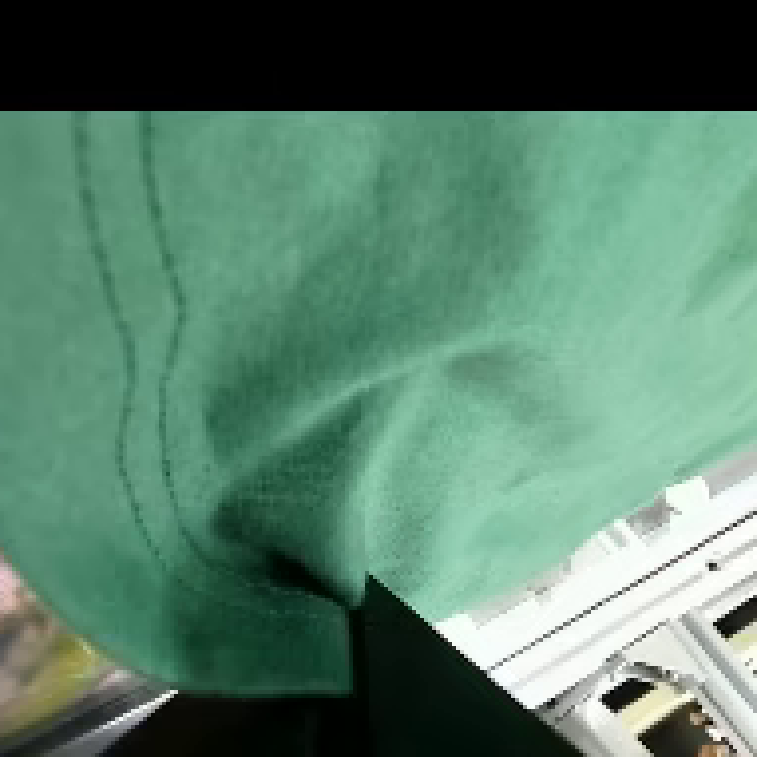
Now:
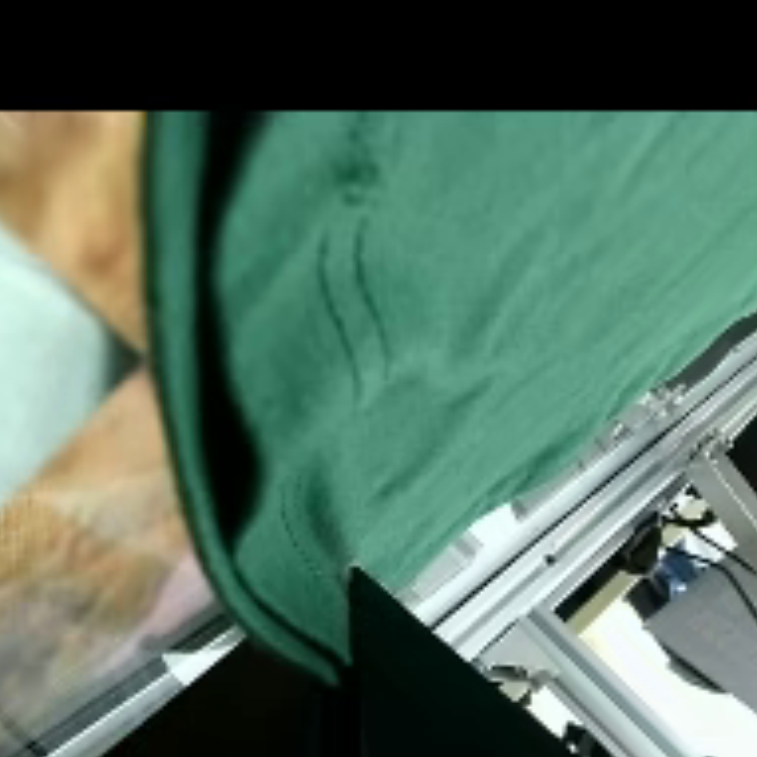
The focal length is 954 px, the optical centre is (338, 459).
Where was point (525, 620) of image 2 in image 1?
[675, 623]
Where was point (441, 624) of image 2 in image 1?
[584, 614]
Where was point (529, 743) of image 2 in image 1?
on the gripper
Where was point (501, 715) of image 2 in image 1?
on the gripper
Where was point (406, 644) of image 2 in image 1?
on the gripper
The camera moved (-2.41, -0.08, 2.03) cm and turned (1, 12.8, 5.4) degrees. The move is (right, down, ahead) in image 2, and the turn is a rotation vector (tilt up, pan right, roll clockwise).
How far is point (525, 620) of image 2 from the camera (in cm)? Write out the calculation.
Match in image 1: (675, 623)
Lens distortion: small
Corrected for the turn = (675, 623) rotated by (-1, -12.8, -5.4) degrees = (464, 610)
Parallax in x = 464 − 525 = -61 px
Pixels from centre = 464 − 338 = 126 px
Depth = (focal length × move right − pixels from centre × move ahead) / parallax = (954 × (-2.41) − 126 × 2.03) / (-61) = (-2299.14 − 255.78) / (-61) = -2554.92 / (-61) = 41.9 cm
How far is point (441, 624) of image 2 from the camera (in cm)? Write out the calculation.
Match in image 1: (584, 614)
Lens distortion: small
Corrected for the turn = (584, 614) rotated by (-1, -12.8, -5.4) degrees = (380, 613)
Parallax in x = 380 − 441 = -61 px
Pixels from centre = 380 − 338 = 42 px
Depth = (focal length × move right − pixels from centre × move ahead) / parallax = (954 × (-2.41) − 42 × 2.03) / (-61) = (-2299.14 − 85.26) / (-61) = -2384.4 / (-61) = 39.1 cm
